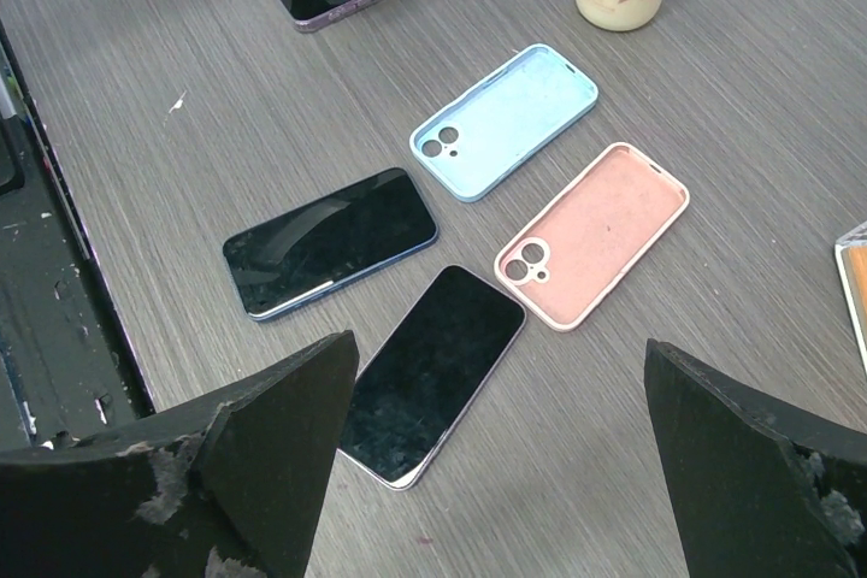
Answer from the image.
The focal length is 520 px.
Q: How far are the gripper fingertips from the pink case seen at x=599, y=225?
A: 25.9 centimetres
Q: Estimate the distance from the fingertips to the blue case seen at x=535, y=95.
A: 33.3 centimetres
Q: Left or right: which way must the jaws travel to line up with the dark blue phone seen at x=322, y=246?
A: Left
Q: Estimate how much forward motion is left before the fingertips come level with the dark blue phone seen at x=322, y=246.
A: 18.2 centimetres
